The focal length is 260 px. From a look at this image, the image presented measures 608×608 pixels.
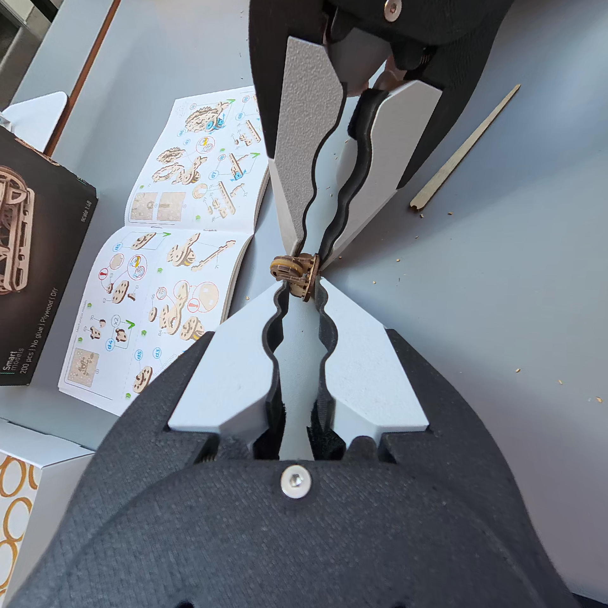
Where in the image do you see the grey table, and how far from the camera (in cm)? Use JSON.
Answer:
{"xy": [493, 296], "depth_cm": 13.9}

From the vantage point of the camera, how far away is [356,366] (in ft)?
0.263

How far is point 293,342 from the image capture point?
0.164 metres

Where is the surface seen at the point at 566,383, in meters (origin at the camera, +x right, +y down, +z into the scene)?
(0.123, 0.037, 0.120)

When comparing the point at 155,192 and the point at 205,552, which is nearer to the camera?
the point at 205,552

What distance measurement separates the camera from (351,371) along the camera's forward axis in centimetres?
7.8

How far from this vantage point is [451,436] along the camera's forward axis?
6.1cm

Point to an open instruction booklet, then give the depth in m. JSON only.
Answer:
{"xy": [171, 263], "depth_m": 0.198}

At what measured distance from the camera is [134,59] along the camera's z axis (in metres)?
0.326

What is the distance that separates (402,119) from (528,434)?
0.154 metres

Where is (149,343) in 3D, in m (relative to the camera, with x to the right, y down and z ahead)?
(-0.114, 0.029, 0.189)

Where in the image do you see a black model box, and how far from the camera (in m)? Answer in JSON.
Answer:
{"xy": [36, 263], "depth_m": 0.222}

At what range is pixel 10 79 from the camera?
8.761 ft

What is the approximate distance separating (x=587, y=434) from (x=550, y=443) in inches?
0.59

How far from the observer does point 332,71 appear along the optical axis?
99mm

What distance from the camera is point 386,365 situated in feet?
0.264

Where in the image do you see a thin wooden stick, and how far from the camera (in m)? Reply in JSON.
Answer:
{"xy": [460, 151], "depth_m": 0.162}

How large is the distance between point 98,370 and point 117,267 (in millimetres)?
85

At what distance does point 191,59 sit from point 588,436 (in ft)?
1.489

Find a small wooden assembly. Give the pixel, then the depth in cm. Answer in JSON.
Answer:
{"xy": [296, 273], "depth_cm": 15.1}

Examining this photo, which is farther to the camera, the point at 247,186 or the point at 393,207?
the point at 247,186

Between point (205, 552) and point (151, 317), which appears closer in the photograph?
point (205, 552)
